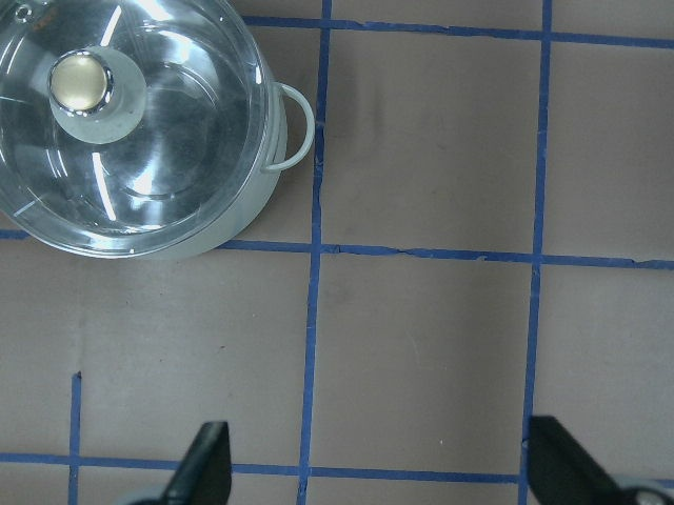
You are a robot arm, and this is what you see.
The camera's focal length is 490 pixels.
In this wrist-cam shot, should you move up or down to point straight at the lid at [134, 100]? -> Should be up.
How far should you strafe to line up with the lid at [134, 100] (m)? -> Just about 0.157 metres to the left.
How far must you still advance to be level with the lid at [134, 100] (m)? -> Close to 0.200 metres.
